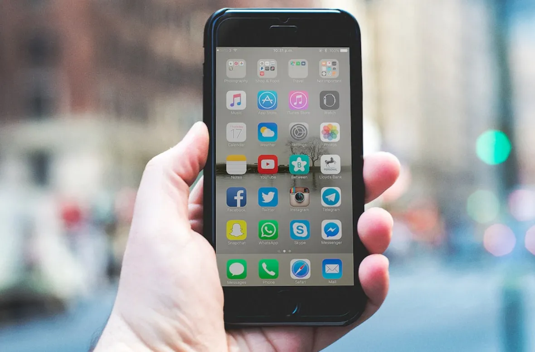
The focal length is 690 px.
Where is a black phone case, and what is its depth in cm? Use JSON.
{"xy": [211, 160], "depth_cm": 34.2}
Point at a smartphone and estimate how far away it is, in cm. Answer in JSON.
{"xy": [284, 165], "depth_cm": 34.3}
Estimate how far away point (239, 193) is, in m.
0.34
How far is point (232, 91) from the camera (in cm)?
34.4
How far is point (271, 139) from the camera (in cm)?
34.3
